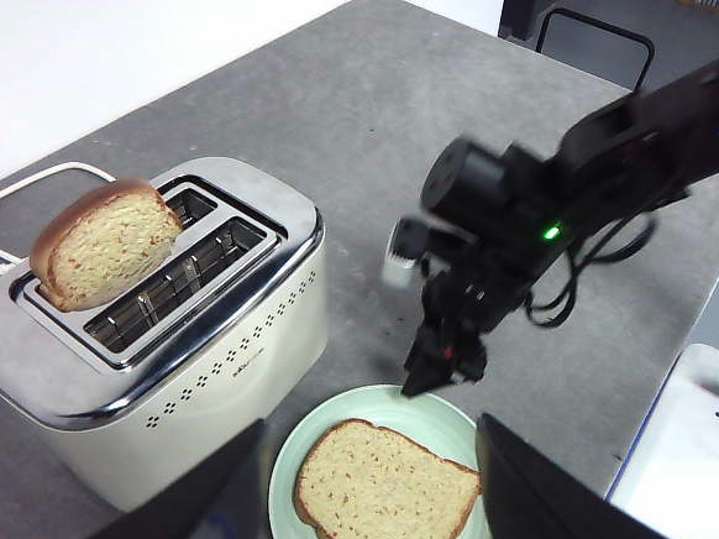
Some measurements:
The side offset from the fingertips to the toaster seen at x=219, y=357 works out to 4.3 inches left.
To be in line with the plated slice seen at x=384, y=496, the fingertips should slide 0.3 inches right.
The approach-axis offset between the TCP and the plated slice seen at x=384, y=496 is 11.2 inches.
